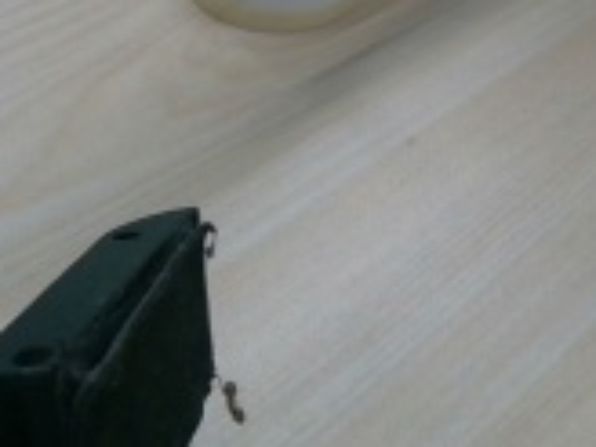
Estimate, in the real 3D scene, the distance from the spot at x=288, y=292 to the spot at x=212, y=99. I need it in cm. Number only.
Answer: 7.3
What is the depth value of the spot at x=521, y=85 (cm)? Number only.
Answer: 26.1
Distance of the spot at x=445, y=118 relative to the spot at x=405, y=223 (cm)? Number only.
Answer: 4.6
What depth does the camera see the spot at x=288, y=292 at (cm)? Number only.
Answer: 21.3
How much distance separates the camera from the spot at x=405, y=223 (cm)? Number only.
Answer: 22.6
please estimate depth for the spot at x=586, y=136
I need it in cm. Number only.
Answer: 24.9
